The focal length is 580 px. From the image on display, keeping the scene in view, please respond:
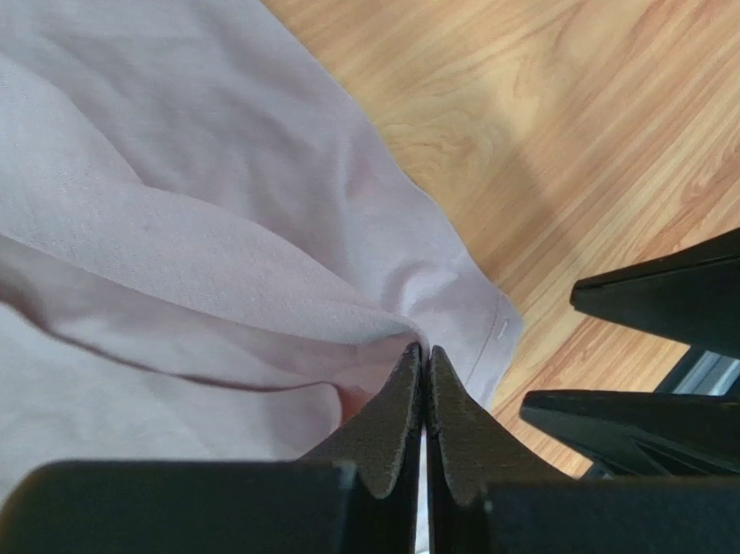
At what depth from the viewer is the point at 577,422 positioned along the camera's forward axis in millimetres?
162

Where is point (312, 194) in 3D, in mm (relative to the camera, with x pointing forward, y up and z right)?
(193, 27, -18)

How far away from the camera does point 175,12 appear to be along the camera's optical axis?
169 mm

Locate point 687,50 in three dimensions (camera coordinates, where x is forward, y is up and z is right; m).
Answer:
(0.264, 0.109, 0.152)

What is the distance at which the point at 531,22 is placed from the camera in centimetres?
22.3

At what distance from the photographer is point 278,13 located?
0.182 metres

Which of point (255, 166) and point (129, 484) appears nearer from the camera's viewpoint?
point (129, 484)

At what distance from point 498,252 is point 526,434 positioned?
87 mm

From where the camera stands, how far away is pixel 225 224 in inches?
7.11

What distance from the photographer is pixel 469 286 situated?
0.226 m

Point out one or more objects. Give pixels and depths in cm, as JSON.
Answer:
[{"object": "beige underwear", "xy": [117, 228], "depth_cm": 16.7}]

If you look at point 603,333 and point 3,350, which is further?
point 603,333

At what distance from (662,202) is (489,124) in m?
0.113

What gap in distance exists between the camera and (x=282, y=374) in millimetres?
195

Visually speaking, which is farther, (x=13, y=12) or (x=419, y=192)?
(x=419, y=192)

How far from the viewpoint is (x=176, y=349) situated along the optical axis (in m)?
0.180

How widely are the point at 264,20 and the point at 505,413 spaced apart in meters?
0.178

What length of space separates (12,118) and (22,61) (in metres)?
0.015
